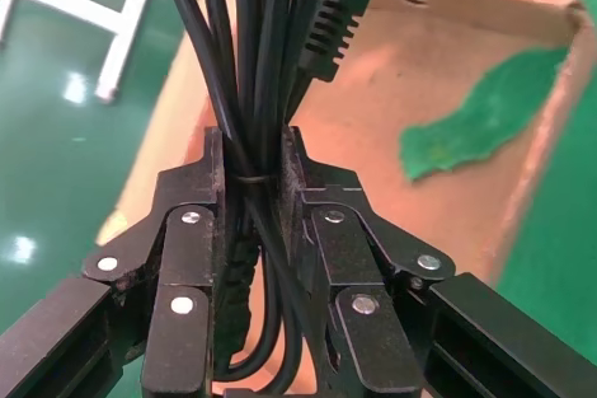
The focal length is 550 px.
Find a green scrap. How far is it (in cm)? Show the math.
Position in the image: (479, 118)
Endpoints: (471, 91), (507, 141)
Apparent size = √((507 − 471)² + (141 − 91)²) = 62 px
Physical size ≈ 3.2 cm
Distance = focal length × physical size / apparent size = 550 × 3.2 / 62 = 28.4 cm
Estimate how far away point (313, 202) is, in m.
0.127
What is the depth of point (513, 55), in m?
0.281
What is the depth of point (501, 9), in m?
0.267
